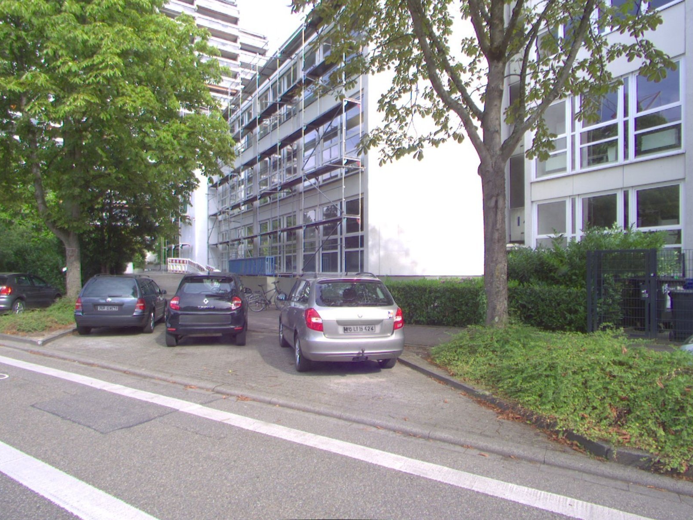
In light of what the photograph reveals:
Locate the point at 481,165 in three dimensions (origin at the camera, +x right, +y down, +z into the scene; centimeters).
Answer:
(221, -149, 711)

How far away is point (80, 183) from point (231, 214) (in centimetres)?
1335

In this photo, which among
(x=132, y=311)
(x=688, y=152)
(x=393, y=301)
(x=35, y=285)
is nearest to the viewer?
(x=393, y=301)

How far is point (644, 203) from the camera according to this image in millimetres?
18224

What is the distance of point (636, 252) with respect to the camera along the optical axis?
9.42 meters

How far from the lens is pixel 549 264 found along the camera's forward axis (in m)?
11.0

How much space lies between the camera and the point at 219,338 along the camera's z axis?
9.98 meters

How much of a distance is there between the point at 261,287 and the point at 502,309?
14267 mm

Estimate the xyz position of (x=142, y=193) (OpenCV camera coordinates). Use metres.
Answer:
(-8.79, -2.76, 18.04)

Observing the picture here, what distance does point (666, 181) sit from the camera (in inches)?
548

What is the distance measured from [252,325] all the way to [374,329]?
23.8 feet

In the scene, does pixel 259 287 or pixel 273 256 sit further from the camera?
pixel 273 256

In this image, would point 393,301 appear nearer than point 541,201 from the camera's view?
Yes

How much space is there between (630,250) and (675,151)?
17.2 feet

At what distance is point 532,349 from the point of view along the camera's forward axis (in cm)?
618

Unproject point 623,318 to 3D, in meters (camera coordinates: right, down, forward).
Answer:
(7.12, 1.44, 11.21)

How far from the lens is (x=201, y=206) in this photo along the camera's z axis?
3015cm

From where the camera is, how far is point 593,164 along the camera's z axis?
1705cm

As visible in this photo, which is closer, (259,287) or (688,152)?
(688,152)

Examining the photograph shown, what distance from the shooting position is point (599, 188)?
1559cm

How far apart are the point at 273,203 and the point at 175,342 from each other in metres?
14.7

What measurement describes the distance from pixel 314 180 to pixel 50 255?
51.8 feet

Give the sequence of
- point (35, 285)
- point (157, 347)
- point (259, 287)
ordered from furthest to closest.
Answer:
point (259, 287)
point (35, 285)
point (157, 347)
